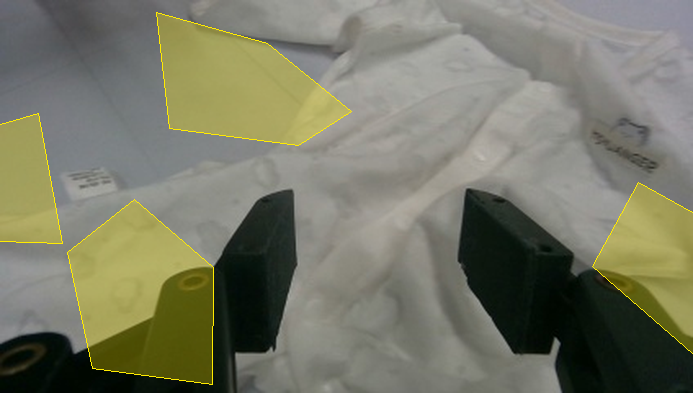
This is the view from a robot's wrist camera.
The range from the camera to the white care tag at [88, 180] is 19.8 cm.
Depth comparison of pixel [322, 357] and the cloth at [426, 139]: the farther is the cloth at [426, 139].
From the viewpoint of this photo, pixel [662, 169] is 16.1 cm away.
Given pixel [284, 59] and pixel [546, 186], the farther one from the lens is pixel [284, 59].
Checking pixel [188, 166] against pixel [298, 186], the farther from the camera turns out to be pixel [188, 166].
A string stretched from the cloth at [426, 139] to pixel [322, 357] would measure 11.8 cm.
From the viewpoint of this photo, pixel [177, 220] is 17.6 cm away.
